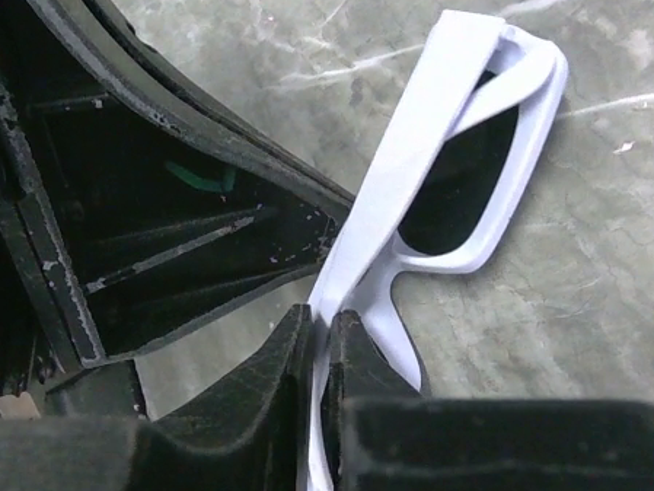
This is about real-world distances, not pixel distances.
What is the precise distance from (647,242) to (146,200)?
0.116 meters

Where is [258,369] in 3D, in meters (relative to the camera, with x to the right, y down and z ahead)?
(-0.012, 0.022, 0.104)

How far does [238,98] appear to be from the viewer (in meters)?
0.209

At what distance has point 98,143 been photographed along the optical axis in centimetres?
12.0

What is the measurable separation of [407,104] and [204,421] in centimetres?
9.2

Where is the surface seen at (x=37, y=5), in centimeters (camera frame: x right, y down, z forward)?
(-4.6, -3.8, 9.3)

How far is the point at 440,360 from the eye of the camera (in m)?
0.162

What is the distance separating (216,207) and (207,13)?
0.112 metres

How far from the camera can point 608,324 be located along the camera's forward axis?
0.443 feet

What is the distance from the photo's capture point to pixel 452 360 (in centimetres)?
15.9

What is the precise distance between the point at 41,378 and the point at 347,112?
112 mm

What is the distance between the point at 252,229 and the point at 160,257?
25mm

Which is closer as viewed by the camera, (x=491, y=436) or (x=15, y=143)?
(x=491, y=436)

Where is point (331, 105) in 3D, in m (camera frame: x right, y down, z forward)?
(0.001, -0.045, 0.184)

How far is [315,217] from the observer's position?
0.154 metres

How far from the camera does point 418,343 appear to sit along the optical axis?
166 millimetres

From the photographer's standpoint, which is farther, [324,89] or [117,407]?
[117,407]

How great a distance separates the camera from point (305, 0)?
19.0 centimetres

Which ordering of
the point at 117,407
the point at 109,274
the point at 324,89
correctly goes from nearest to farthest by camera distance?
the point at 109,274
the point at 324,89
the point at 117,407

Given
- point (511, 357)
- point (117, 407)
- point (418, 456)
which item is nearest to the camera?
point (418, 456)

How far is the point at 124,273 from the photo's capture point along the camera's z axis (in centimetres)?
12.9

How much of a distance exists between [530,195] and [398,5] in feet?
0.231

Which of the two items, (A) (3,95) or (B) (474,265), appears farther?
(B) (474,265)
